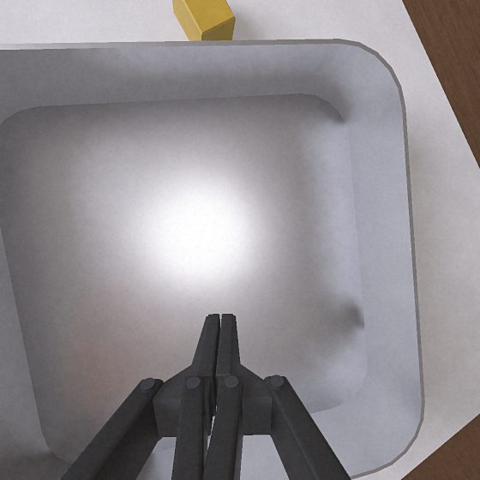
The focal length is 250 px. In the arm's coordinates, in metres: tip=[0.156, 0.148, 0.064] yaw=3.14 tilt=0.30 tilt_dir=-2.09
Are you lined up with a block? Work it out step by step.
Block: pixel (205, 19)
Spot straight below the gripper: (212, 282)
Error right in the image ≈ -0.001 m
Error up in the image ≈ 0.206 m
Image right, in the arm's axes = (cos(yaw), sin(yaw)) = (cos(3.14), sin(3.14)) = (-1.000, 0.002)
Image up, in the arm's axes = (-sin(yaw), cos(yaw)) = (-0.002, -1.000)
Move = error right · image right + error up · image up = -0.001 · (-1.000, 0.002) + 0.206 · (-0.002, -1.000) = (0.001, -0.206) m
Goal = tip + move = (0.156, 0.148) + (0.001, -0.206) = (0.157, -0.058) m
Distance to move = √(0.001² + (-0.206)²) = 0.206 m
Lined up (within 0.02 m)? 0.206 ≥ 0.02, so no
